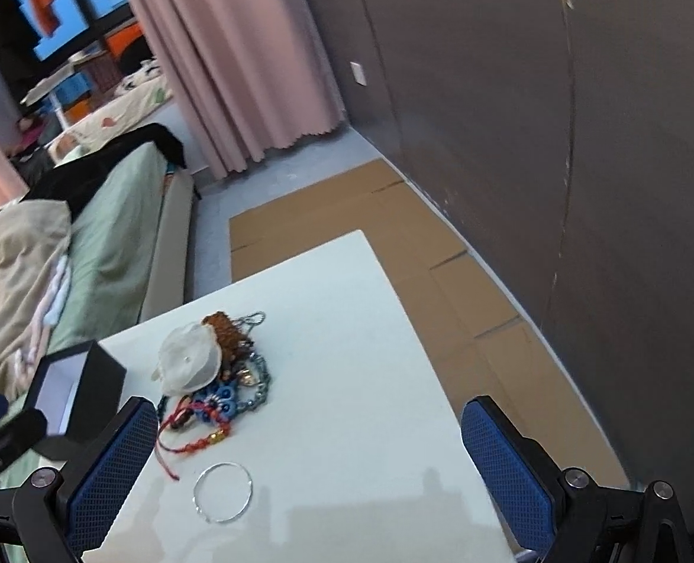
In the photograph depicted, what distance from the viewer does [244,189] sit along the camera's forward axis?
1590 mm

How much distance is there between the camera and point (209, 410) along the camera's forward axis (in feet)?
0.857

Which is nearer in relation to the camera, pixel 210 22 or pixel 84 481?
pixel 84 481

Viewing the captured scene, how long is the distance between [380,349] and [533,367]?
54.8 centimetres

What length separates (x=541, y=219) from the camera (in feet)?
1.936

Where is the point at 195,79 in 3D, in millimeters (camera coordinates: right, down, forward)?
(-618, -874, 1285)

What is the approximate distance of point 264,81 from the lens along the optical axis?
1425 millimetres

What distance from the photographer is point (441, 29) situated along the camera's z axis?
587 mm

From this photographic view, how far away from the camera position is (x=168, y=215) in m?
1.092

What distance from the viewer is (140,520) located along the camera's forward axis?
218mm

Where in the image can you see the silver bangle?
(224, 492)

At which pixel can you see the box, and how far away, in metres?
[78, 392], 0.261 metres

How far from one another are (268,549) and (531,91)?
2.095 feet

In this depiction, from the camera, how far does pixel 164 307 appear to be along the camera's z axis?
0.827 metres

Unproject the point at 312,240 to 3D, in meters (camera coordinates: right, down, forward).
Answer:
(-0.109, -0.131, 1.167)

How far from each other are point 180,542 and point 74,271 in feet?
2.044

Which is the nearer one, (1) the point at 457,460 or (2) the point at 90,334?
(1) the point at 457,460

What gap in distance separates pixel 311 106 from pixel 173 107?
0.652 m

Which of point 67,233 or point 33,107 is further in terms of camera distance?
point 33,107
